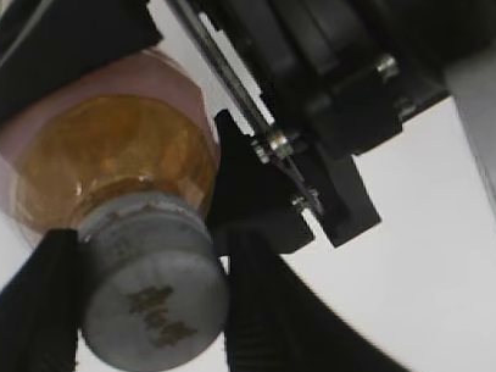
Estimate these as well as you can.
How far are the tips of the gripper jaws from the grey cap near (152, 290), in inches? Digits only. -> 0.6
